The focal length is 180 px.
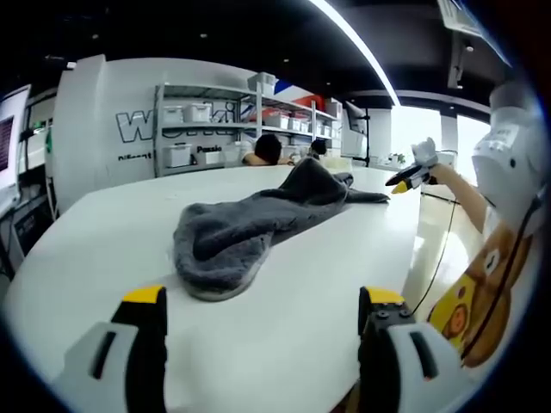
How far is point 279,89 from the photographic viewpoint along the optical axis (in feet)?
11.34

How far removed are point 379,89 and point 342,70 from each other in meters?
1.51

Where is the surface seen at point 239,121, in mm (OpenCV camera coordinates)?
(-585, -1521, 2972)

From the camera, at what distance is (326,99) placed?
4.59 meters

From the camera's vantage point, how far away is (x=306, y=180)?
1.377 feet

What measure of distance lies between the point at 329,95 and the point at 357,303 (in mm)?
5663

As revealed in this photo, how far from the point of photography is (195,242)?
0.694 feet

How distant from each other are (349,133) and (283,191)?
5651mm

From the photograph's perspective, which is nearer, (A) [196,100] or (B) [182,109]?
(B) [182,109]

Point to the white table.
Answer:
(95, 241)

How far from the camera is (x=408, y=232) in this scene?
296 millimetres

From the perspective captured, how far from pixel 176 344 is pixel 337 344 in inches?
5.13

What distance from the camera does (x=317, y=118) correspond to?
427.5 centimetres

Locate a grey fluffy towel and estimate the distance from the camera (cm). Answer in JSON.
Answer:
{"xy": [246, 225], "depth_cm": 25.0}

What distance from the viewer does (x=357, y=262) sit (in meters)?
0.22

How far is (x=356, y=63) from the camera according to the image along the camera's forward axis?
2.75 m

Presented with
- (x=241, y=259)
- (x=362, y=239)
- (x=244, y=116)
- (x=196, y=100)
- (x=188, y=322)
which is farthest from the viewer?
(x=244, y=116)

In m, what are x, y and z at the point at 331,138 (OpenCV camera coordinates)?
(1.633, -1.912, 4.632)

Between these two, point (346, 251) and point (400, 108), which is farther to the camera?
point (400, 108)
